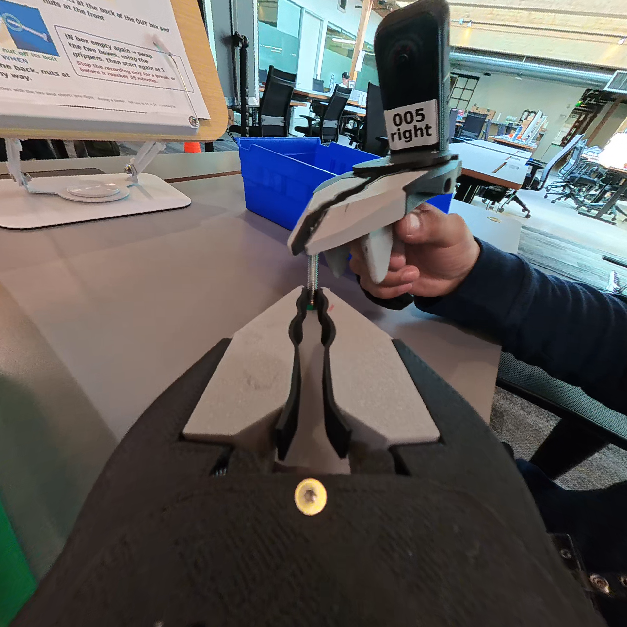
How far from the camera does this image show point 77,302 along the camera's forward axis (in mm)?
233

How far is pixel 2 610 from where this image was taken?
4.09 inches

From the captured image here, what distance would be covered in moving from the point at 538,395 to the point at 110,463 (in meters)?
0.441

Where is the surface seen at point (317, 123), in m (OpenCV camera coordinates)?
(0.052, -2.634, 3.654)

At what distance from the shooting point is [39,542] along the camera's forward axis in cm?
12.2

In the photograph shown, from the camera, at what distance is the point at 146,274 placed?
10.94 inches

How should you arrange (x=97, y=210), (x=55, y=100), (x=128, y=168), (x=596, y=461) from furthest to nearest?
(x=596, y=461) > (x=128, y=168) > (x=97, y=210) > (x=55, y=100)

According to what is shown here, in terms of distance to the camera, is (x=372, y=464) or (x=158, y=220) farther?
(x=158, y=220)

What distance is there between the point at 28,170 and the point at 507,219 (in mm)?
1016

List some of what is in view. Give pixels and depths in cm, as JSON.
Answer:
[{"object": "upright bolt", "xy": [312, 273], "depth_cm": 13.4}]

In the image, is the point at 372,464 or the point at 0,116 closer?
the point at 372,464

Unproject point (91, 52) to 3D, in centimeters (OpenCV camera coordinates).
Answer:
(-22.8, -26.9, 27.0)

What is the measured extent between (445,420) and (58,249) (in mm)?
389

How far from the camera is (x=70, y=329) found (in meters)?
0.212

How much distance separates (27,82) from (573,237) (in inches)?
196.45

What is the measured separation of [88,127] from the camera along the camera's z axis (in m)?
0.267

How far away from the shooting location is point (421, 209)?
0.611 ft

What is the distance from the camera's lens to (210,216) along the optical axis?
1.341 ft
